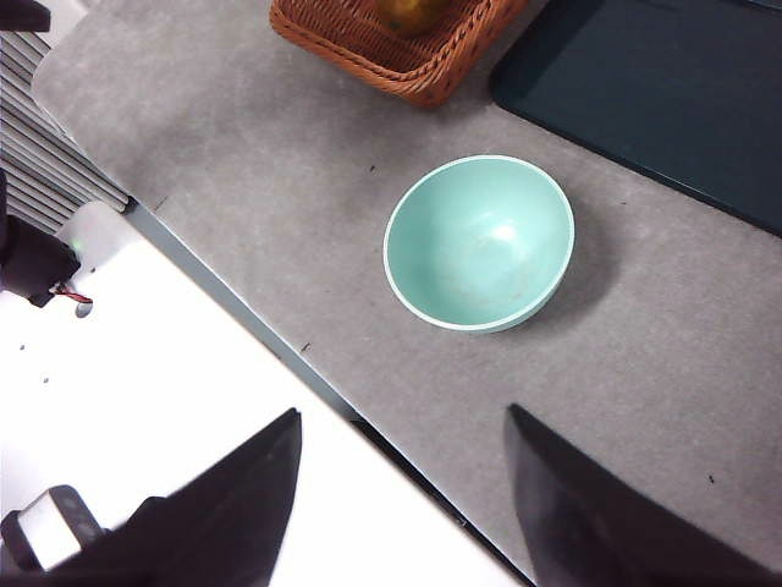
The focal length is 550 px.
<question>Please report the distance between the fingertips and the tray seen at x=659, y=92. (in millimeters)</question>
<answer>370 mm</answer>
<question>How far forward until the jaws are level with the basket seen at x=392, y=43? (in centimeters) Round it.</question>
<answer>43 cm</answer>
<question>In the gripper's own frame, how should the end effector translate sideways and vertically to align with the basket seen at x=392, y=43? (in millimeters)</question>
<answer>left by 7 mm, then up by 100 mm</answer>
